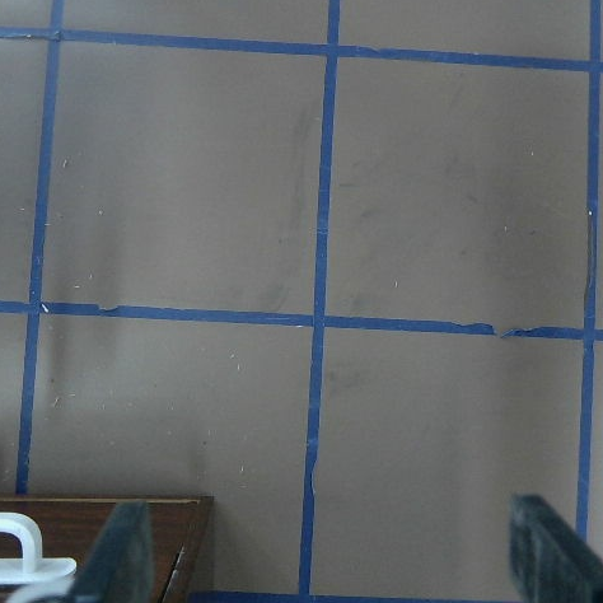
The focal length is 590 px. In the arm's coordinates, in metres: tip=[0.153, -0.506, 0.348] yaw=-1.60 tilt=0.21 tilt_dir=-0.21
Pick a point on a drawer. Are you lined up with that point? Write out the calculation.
Drawer: at (38, 557)
Where the gripper would land: (284, 407)
Offset right in the picture ≈ -0.157 m
Offset up in the picture ≈ -0.077 m
Picture right, in the arm's axes = (cos(yaw), sin(yaw)) = (cos(-1.60), sin(-1.60)) = (-0.029, -1.000)
Picture up, in the arm's axes = (-sin(yaw), cos(yaw)) = (1.000, -0.029)
Move = offset right × picture right + offset up × picture up = -0.157 × (-0.029, -1.000) + (-0.077) × (1.000, -0.029) = (-0.072, 0.159) m
Target = tip + move = (0.153, -0.506) + (-0.072, 0.159) = (0.081, -0.347) m
Distance to move = √((-0.072)² + 0.159²) = 0.175 m
Lined up (within 0.02 m)? 0.175 ≥ 0.02, so no
